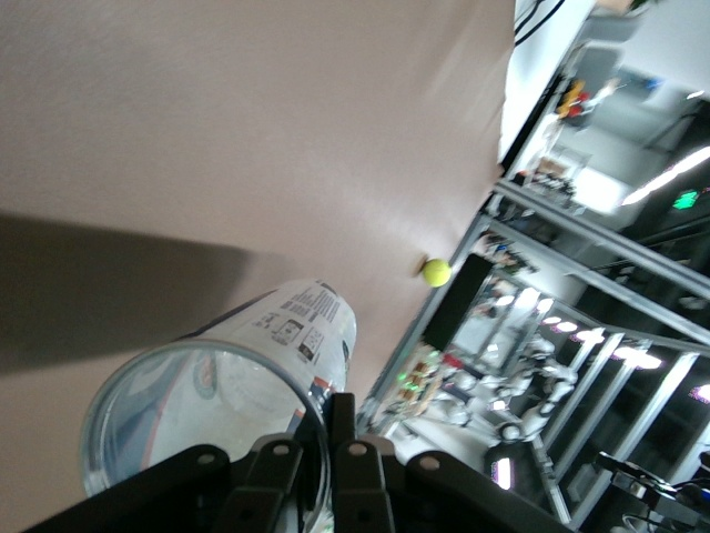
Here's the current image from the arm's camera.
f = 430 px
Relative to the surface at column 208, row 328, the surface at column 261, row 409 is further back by 69 mm.
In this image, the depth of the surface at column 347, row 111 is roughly 330 mm.
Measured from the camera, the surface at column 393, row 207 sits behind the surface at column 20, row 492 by 326 mm.
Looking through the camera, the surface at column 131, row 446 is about 151 mm away.
